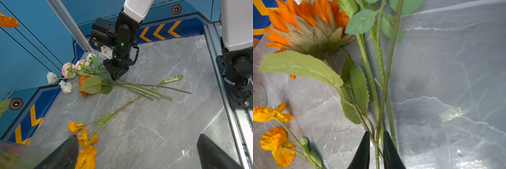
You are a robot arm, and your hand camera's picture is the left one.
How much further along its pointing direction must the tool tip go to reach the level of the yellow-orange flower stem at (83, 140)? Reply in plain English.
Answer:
The approach depth from the fingertips to the yellow-orange flower stem at (83, 140) is about 206 millimeters.
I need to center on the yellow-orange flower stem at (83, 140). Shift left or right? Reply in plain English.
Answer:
Relative to my fingers, the yellow-orange flower stem at (83, 140) is on my left.
